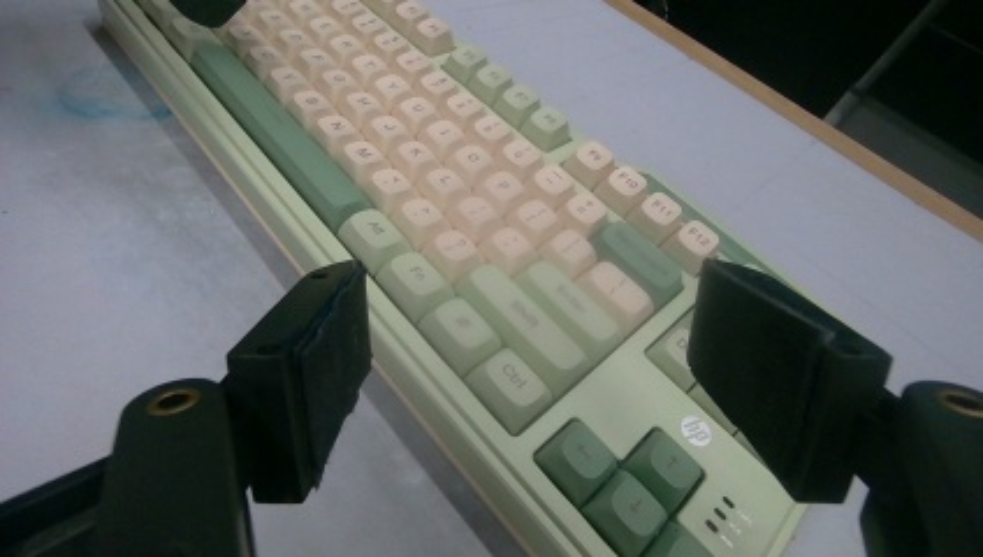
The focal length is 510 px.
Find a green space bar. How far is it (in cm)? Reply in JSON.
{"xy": [318, 179], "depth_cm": 18.5}
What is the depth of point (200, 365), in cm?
16.0
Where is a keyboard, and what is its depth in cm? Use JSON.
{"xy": [399, 161], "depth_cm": 20.3}
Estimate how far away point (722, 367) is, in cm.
9.1
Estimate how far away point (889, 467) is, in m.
0.064
